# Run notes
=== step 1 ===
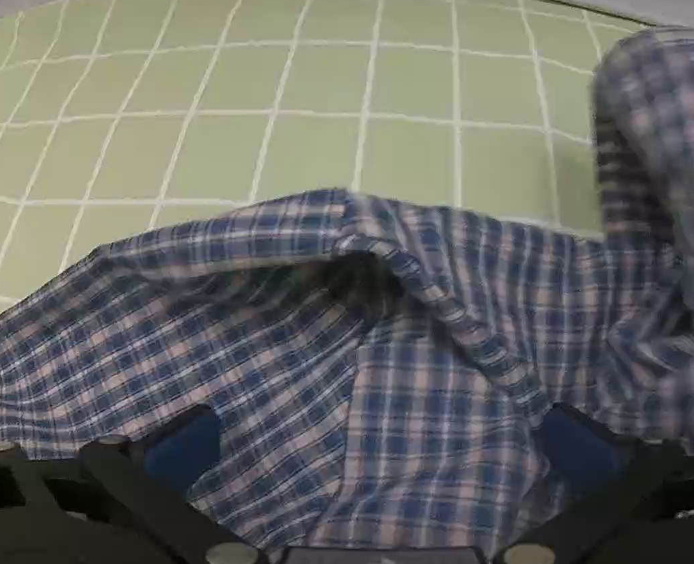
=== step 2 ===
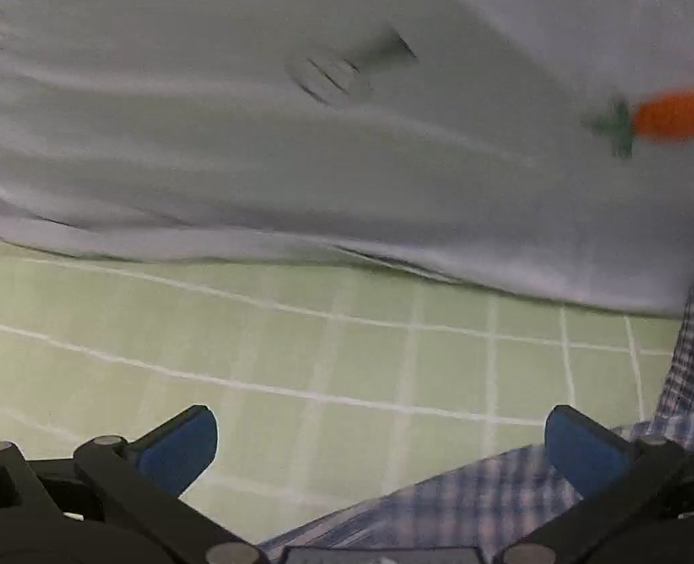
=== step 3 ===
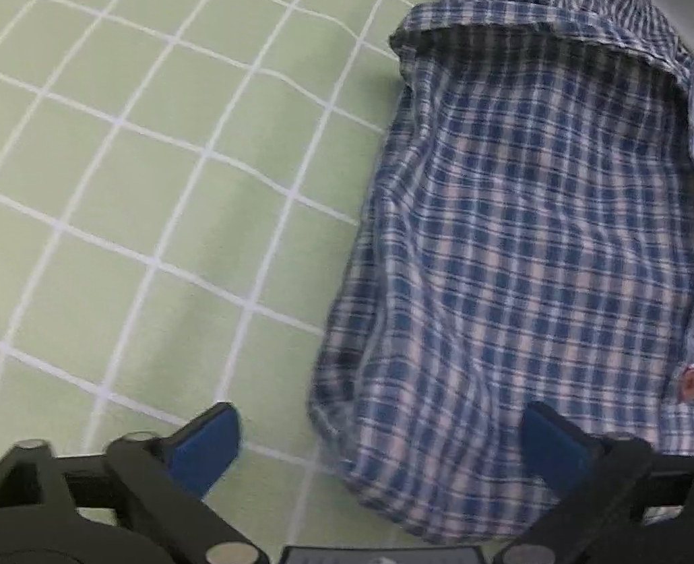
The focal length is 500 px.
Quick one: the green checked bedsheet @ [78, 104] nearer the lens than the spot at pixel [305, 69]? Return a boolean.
true
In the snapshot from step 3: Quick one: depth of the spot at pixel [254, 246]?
about 19.0 cm
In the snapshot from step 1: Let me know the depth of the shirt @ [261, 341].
about 16.4 cm
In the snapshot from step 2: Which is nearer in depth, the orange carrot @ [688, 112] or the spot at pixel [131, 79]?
the orange carrot @ [688, 112]
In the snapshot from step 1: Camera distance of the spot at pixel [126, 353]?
about 16.2 cm
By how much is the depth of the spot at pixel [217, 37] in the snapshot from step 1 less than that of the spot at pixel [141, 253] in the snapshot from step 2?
5.9 cm
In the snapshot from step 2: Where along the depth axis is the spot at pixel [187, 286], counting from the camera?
about 28.2 cm
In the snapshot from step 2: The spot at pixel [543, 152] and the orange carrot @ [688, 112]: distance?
about 6.9 cm
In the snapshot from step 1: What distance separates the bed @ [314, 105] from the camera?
about 21.7 cm
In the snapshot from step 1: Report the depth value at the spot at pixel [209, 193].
about 19.8 cm
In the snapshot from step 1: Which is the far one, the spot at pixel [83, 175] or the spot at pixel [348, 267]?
the spot at pixel [83, 175]
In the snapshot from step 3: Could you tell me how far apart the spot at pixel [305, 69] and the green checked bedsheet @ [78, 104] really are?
about 10.2 cm
